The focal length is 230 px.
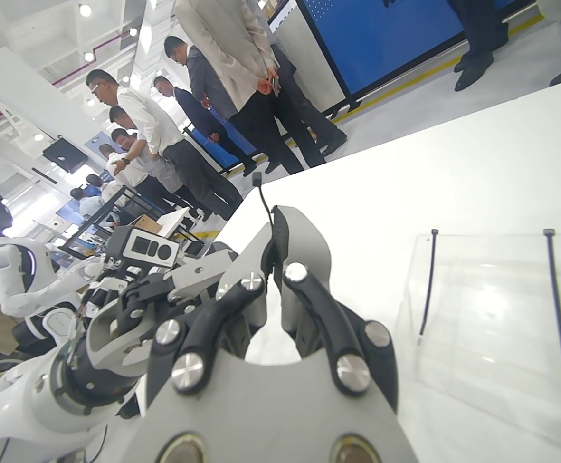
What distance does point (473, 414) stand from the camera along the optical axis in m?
0.145

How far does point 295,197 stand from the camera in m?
0.489

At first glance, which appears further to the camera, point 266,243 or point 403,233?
point 403,233

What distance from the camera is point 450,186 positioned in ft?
0.842

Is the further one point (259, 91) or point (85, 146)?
point (85, 146)

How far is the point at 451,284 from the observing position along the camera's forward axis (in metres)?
0.199

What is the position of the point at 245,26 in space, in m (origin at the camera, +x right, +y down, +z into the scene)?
(-0.188, -1.130, 1.140)

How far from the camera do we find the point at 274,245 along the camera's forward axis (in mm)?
111

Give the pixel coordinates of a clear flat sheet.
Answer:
(489,291)

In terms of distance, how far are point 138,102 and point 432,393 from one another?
77.57 inches

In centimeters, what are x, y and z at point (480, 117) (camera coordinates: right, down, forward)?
(27.3, -15.6, 28.8)

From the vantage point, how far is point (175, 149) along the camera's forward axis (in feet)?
5.478

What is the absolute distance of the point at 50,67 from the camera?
3.001 m

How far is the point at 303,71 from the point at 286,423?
8.744ft

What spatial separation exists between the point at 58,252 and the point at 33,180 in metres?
2.461

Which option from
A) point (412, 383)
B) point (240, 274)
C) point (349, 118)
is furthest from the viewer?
point (349, 118)

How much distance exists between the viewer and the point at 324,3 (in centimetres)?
165.8

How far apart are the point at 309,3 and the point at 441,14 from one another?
981 mm
